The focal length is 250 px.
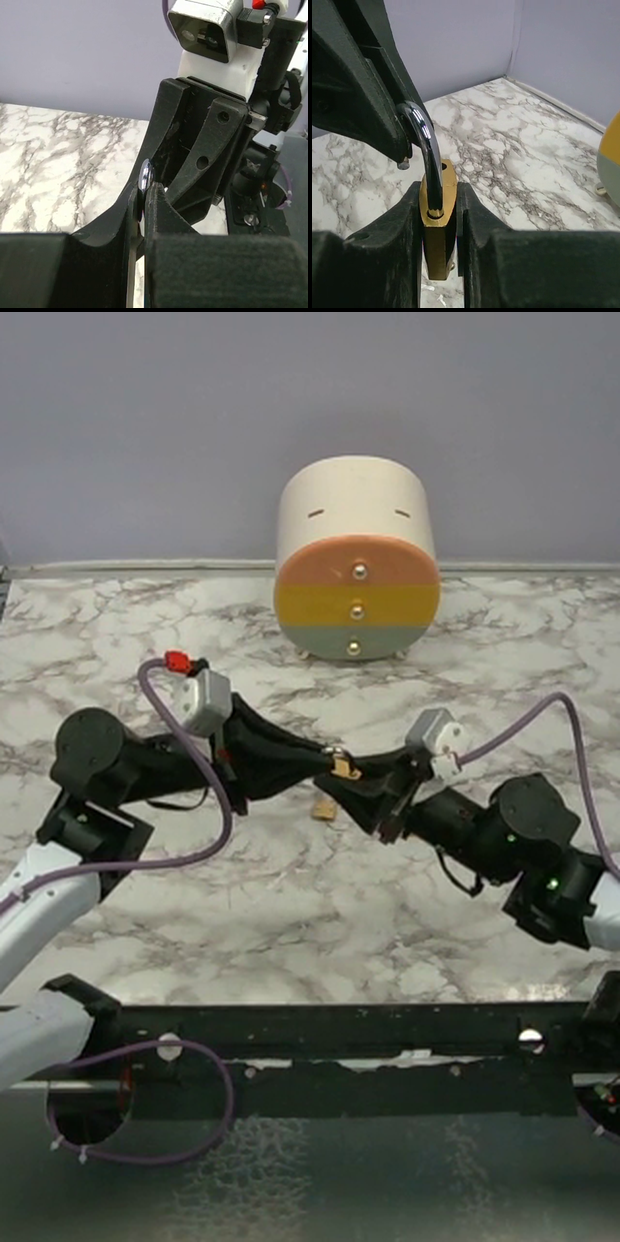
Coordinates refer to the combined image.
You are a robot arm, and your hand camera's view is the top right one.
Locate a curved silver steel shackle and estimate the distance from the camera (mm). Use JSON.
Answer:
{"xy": [427, 138], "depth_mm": 98}

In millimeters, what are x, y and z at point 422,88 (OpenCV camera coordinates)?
(-130, -197, 752)

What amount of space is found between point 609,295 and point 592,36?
2.354ft

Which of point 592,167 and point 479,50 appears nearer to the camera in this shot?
point 592,167

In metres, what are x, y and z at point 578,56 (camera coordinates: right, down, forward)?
(0.291, -0.253, 0.665)

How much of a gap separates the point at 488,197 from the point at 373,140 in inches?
15.59

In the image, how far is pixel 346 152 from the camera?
56.7cm

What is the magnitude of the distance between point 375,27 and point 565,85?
0.711 meters

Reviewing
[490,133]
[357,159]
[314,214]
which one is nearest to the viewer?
[314,214]

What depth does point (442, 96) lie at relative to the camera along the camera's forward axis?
80.7cm

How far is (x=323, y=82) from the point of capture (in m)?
0.119

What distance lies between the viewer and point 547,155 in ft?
1.917

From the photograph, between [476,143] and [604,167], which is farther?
[476,143]

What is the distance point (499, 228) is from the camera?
0.078 meters

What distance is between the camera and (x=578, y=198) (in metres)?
0.494

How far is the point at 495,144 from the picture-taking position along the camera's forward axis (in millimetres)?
606

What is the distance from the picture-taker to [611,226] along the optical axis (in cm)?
45.0

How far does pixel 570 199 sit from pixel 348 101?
0.466 meters
